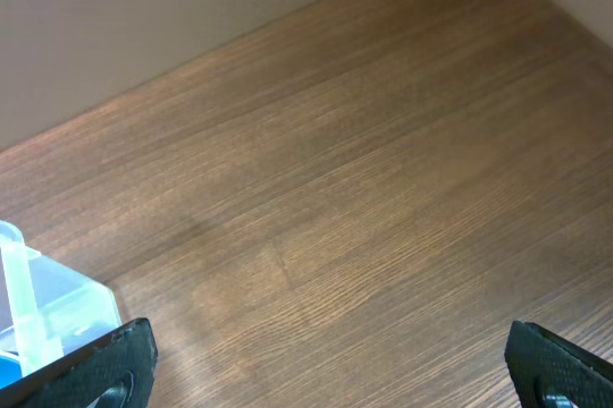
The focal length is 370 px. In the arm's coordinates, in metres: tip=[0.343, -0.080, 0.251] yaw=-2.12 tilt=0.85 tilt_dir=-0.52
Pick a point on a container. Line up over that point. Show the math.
Container: pixel (45, 324)
Where the gripper would land: (351, 358)
Error right in the picture ≈ -0.195 m
Error up in the picture ≈ 0.016 m
Picture right, in the arm's axes = (cos(yaw), sin(yaw)) = (cos(-2.12), sin(-2.12)) = (-0.522, -0.853)
Picture up, in the arm's axes = (-sin(yaw), cos(yaw)) = (0.853, -0.522)
Move = error right × picture right + error up × picture up = -0.195 × (-0.522, -0.853) + 0.016 × (0.853, -0.522) = (0.115, 0.158) m
Target = tip + move = (0.343, -0.080) + (0.115, 0.158) = (0.458, 0.078) m
Distance to move = √(0.115² + 0.158²) = 0.195 m
Already lined up (within 0.02 m)? 0.195 ≥ 0.02, so no
